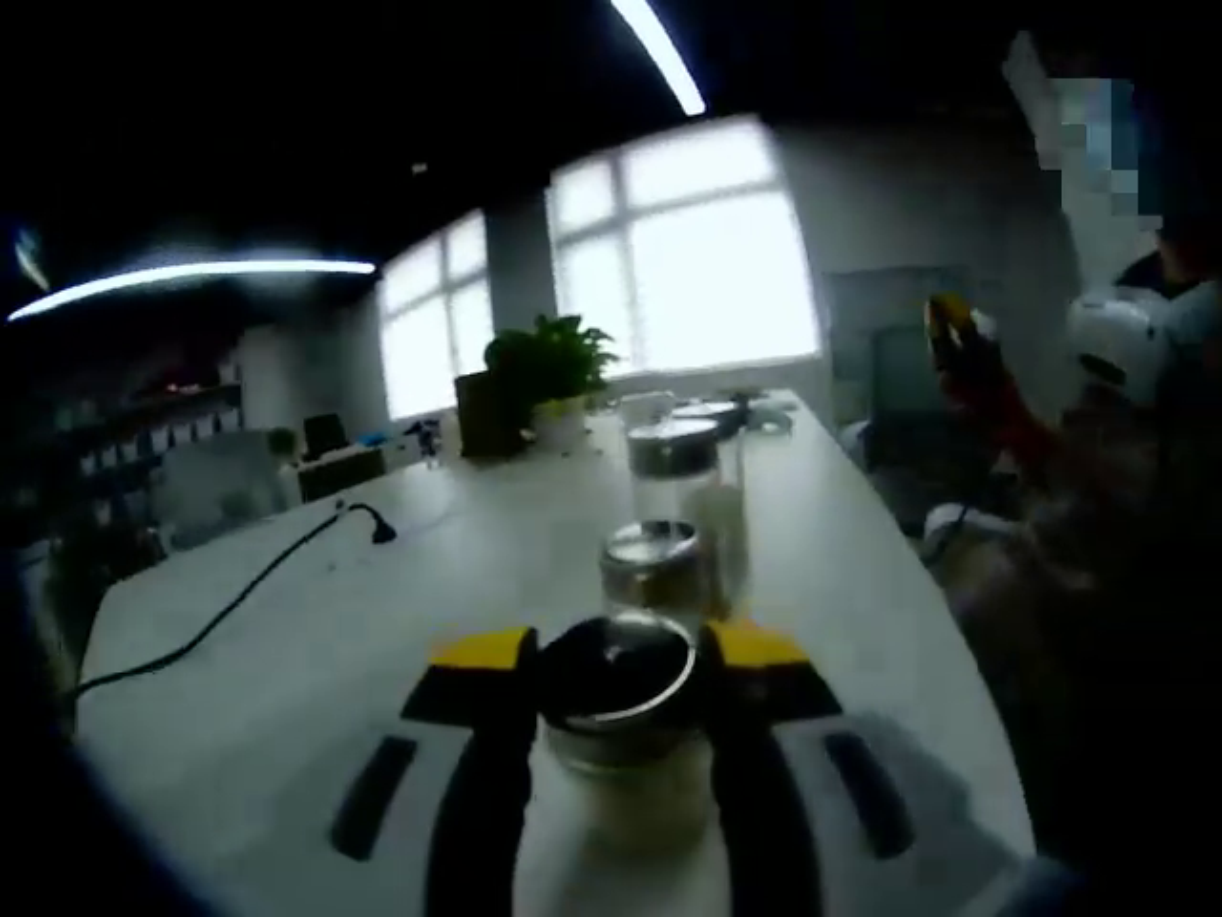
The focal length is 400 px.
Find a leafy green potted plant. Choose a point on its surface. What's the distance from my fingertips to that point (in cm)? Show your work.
Where the fingertips would meet: pixel (614, 609), depth ~ 12.4 cm
Leafy green potted plant: pixel (548, 367), depth ~ 104.0 cm
Ahead = object depth - fingertip depth = 104.0 - 12.4 = 91.6 cm
Right of the fingertips ~ -19.3 cm
Down from the fingertips ~ -28.3 cm
Straight-line distance = sqrt(ahead**2 + right**2 + down**2) = sqrt(91.6**2 + (-19.3)**2 + (-28.3)**2) = 97.8 cm
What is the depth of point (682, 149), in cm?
218.9
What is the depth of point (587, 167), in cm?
250.1
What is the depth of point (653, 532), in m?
0.174
